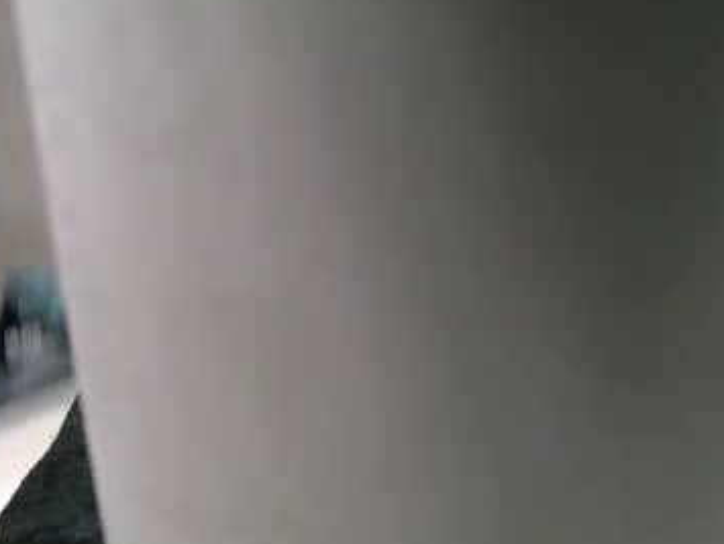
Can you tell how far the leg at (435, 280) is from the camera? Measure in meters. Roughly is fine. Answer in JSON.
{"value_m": 0.05}
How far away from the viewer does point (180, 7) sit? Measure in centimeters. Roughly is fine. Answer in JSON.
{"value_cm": 5}
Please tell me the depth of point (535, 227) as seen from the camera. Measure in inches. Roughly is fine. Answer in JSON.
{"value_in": 2}
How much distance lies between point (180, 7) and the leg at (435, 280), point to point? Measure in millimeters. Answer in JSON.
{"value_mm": 24}
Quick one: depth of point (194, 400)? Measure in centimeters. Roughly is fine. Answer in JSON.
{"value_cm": 6}
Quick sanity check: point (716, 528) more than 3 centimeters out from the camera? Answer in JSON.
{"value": true}
